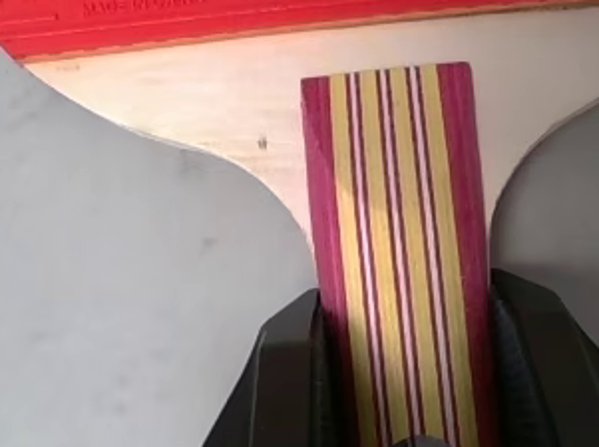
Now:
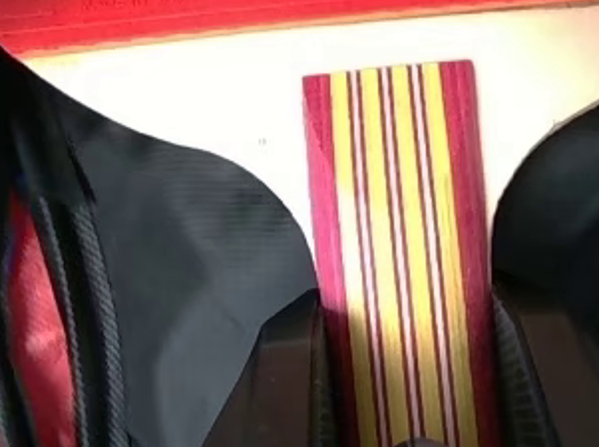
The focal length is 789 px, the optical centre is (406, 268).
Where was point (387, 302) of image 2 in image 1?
moved
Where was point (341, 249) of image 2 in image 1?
moved
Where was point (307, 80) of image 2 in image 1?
moved
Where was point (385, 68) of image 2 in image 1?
moved
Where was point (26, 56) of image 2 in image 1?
moved
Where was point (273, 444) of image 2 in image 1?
on the gripper
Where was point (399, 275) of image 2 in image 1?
moved
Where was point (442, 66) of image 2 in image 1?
moved
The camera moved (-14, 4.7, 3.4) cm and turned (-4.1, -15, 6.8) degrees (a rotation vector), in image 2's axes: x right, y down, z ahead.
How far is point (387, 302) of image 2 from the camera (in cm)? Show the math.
Same point in image 1: it moved, so can't triangulate
Depth ≈ 11.9 cm
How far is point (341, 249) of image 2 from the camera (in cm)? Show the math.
Same point in image 1: it moved, so can't triangulate
Depth ≈ 12.0 cm
